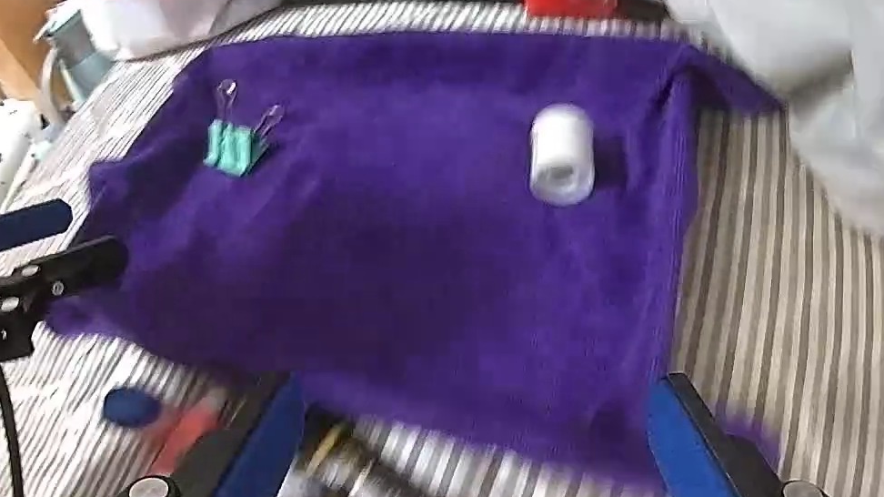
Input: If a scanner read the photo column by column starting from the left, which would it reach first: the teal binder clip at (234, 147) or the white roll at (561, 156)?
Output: The teal binder clip.
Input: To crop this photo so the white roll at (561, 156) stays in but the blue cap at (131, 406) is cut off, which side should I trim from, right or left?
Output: Left.
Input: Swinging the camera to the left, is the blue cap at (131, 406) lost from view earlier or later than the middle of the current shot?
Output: Later.
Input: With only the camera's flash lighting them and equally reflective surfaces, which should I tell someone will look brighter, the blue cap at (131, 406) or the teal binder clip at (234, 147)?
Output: The blue cap.
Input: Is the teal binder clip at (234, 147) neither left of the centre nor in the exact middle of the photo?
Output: No.
